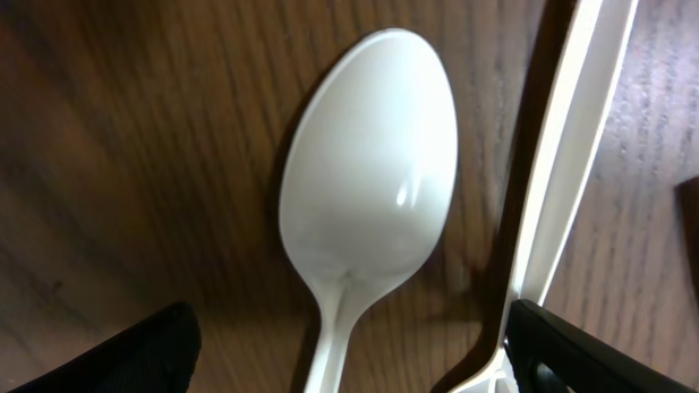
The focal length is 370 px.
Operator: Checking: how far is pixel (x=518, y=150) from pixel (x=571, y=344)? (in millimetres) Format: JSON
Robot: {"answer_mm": 40}
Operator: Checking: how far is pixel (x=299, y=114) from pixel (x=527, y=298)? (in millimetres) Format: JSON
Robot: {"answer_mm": 74}
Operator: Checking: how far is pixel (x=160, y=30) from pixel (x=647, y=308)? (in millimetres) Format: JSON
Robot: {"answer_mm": 136}
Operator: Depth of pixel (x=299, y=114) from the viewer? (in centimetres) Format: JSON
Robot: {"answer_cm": 7.7}
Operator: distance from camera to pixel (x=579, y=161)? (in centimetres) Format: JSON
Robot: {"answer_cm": 8.1}
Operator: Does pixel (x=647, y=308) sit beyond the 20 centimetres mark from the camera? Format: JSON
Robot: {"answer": false}
